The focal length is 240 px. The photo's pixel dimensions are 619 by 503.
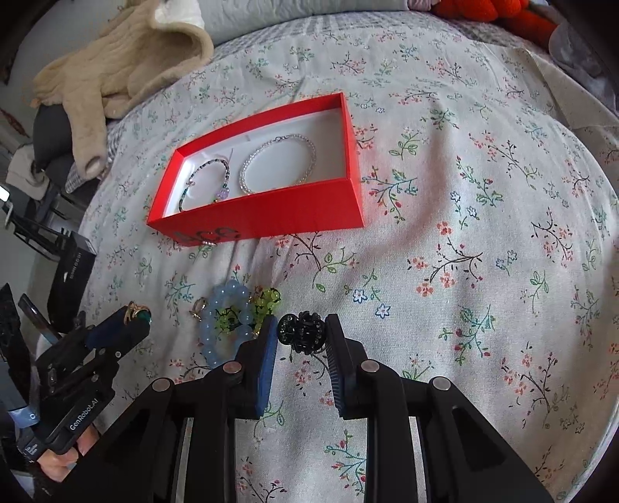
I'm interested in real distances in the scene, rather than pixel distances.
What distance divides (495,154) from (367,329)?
0.20 m

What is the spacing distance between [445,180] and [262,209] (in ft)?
0.46

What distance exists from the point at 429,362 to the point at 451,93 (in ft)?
0.94

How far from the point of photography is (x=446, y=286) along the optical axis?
5.36 inches

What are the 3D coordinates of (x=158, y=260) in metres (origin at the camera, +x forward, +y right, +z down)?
(0.230, -0.160, -0.001)

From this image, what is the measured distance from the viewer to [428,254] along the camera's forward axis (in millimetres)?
142

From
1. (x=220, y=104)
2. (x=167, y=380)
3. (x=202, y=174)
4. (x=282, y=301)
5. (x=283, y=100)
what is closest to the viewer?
(x=167, y=380)

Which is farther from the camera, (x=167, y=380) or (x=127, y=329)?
(x=127, y=329)

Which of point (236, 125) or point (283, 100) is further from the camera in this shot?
point (283, 100)

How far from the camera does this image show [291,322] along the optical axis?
0.371 feet

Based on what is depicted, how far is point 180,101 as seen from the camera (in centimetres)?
37.9

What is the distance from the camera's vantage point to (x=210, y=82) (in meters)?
0.35

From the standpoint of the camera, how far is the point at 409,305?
5.47 inches

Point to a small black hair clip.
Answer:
[300, 333]

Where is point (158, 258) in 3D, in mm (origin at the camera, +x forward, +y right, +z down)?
(231, -162, -3)

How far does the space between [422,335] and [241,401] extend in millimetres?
116

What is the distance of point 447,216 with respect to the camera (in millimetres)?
144

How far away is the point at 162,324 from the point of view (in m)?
0.20
